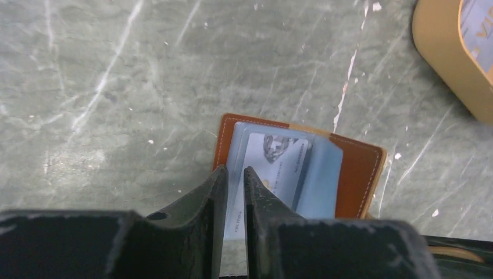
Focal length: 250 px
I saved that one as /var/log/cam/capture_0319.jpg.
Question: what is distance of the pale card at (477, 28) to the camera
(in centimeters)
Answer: 20.7 cm

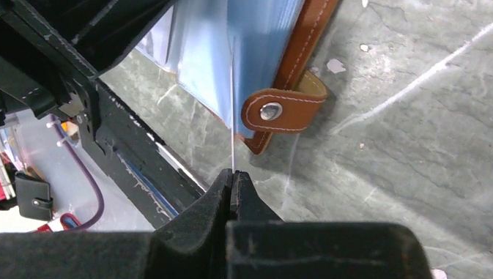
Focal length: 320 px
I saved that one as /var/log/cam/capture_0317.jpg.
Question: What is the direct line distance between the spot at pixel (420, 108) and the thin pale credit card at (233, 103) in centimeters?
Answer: 9.1 cm

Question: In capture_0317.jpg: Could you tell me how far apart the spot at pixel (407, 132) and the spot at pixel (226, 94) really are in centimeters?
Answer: 9.6 cm

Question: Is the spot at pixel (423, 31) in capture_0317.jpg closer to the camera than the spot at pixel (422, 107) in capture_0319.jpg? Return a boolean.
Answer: True

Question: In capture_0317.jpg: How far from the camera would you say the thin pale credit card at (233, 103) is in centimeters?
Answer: 17.5 cm

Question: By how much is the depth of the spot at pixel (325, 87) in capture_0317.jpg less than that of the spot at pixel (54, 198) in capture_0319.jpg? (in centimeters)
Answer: 2.4 cm

